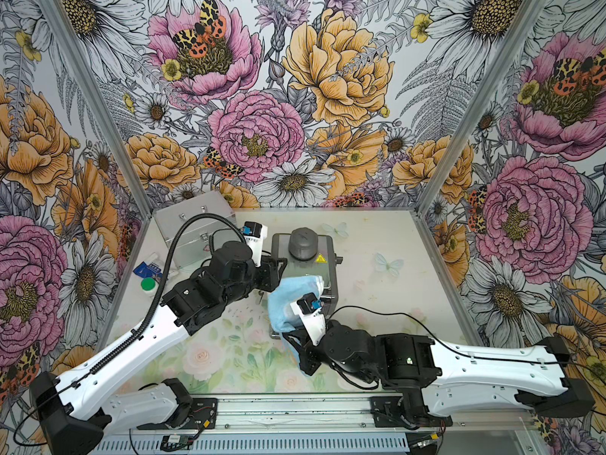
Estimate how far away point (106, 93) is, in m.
0.899
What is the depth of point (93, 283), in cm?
90.8
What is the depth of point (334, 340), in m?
0.462
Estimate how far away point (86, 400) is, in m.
0.395
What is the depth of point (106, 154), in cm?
98.1
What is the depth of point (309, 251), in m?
0.747
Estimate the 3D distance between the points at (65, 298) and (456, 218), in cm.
128.8
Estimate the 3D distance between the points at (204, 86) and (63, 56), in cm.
37.1
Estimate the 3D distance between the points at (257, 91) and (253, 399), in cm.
90.4
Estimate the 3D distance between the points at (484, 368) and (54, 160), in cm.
102.3
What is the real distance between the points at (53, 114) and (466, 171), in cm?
126.3
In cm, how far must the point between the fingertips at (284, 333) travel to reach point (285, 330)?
3.8
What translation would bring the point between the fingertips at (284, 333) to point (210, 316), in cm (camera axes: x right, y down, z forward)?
-13.2, -7.8, -14.2
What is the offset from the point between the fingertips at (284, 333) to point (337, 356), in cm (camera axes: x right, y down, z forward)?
7.4, -3.0, -19.4
